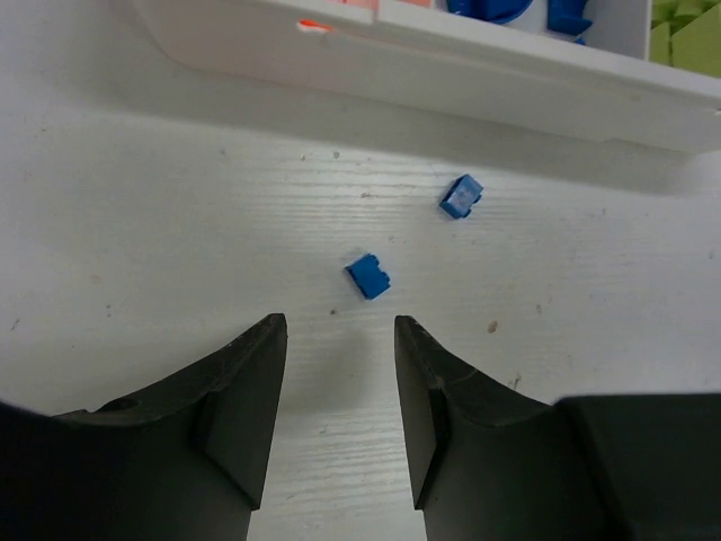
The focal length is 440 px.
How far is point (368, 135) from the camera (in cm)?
18.0
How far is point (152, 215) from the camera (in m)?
0.159
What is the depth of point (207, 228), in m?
0.164
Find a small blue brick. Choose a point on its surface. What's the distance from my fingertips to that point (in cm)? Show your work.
Where the fingertips would meet: at (345, 325), depth ≈ 14.9 cm
Small blue brick: at (372, 281), depth ≈ 17.2 cm
Forward = object depth - fingertip depth = 17.2 - 14.9 = 2.3 cm
Right of the fingertips ≈ 0.9 cm
Down from the fingertips ≈ -1.5 cm
Distance = √(forward² + right² + down²) = √(2.3² + 0.9² + (-1.5)²) = 2.9 cm
